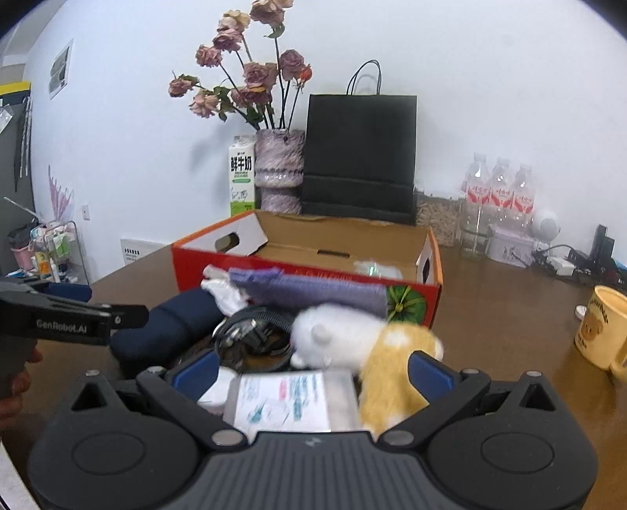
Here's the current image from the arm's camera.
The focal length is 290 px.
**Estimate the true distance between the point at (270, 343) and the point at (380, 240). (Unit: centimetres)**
approx 29.6 centimetres

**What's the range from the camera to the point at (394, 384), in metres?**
It's 0.176 metres away.

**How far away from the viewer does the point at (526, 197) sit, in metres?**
The depth is 0.539 metres.

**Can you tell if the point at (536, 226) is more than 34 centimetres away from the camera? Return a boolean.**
True

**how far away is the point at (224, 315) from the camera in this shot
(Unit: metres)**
Somewhere near 0.308 metres.

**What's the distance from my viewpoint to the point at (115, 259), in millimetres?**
It's 1273 millimetres away.

